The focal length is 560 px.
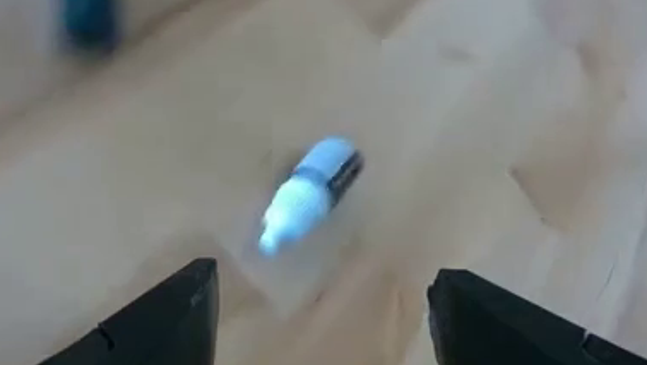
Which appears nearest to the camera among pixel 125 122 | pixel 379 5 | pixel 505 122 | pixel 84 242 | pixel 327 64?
pixel 84 242

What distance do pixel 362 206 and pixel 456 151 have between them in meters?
0.075

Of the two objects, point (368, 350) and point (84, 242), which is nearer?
point (84, 242)

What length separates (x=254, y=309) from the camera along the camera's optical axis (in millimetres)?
177

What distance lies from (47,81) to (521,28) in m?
0.299

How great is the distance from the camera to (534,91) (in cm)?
34.5

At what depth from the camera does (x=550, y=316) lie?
8.4 centimetres

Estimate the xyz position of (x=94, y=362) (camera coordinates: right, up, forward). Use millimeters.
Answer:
(-26, -21, 62)

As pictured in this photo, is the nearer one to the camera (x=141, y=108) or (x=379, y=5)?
(x=141, y=108)

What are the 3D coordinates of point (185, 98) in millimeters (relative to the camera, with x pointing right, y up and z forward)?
(-48, 29, 189)

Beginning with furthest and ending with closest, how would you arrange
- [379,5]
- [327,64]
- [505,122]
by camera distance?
1. [505,122]
2. [379,5]
3. [327,64]

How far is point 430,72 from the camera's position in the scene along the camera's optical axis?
11.23 inches

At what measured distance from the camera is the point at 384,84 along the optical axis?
25.8 centimetres

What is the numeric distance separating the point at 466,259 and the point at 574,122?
162 millimetres

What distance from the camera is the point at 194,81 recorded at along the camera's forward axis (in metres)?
0.194

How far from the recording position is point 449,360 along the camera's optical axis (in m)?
0.098

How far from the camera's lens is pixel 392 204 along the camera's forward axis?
23.4cm

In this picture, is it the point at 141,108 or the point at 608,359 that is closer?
the point at 608,359

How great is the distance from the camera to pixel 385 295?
0.214 m

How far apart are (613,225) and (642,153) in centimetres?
9.4

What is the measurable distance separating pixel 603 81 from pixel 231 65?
0.311 metres

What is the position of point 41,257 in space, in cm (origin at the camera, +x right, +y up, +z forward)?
(-7.6, -2.0, 14.3)

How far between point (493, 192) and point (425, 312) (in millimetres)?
87
